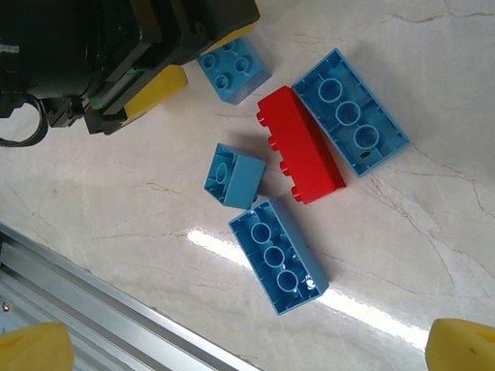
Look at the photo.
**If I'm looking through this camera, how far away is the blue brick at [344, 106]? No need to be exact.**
20 cm

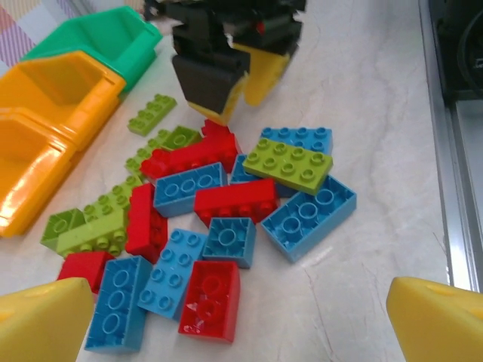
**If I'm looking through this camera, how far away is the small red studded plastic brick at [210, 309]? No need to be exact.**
19 cm

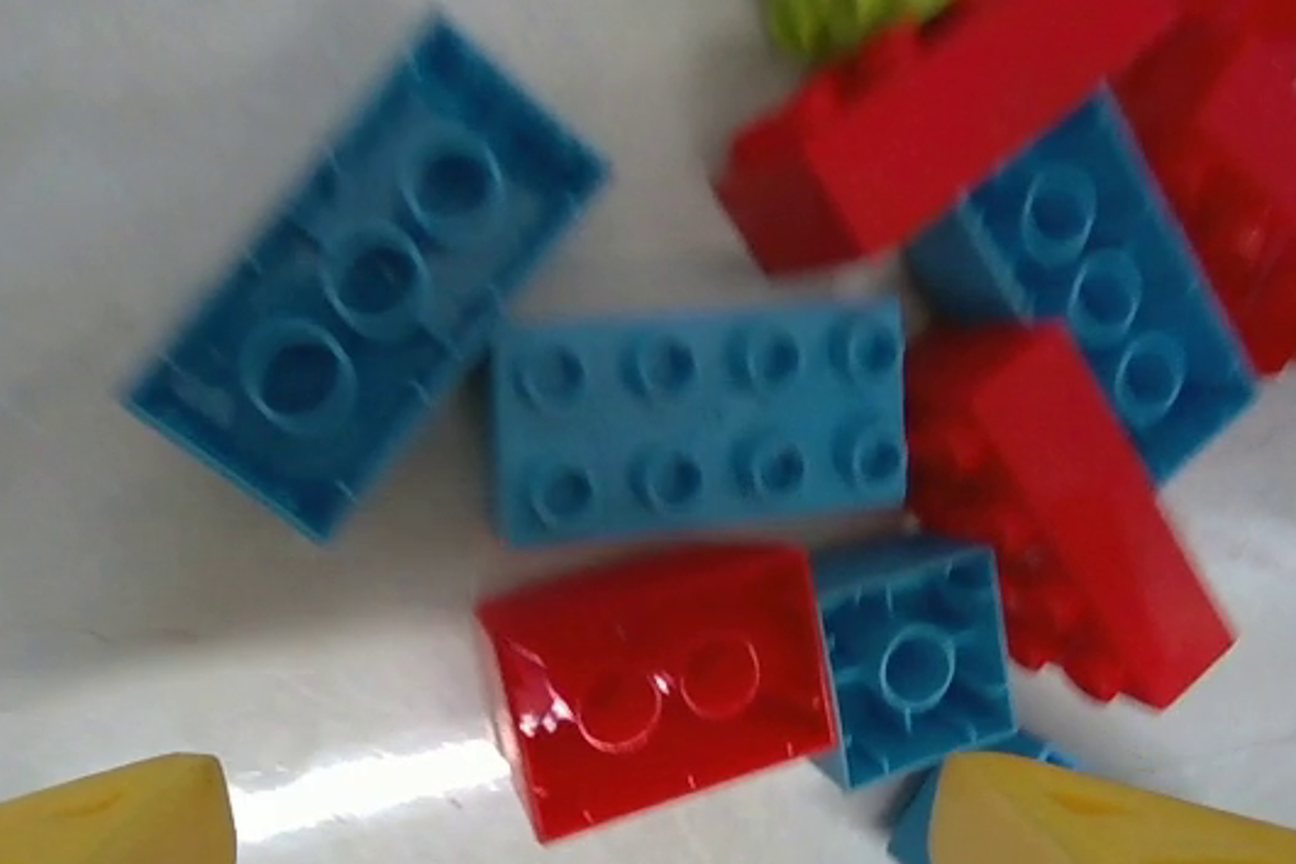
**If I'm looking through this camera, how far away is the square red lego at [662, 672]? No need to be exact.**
14 cm

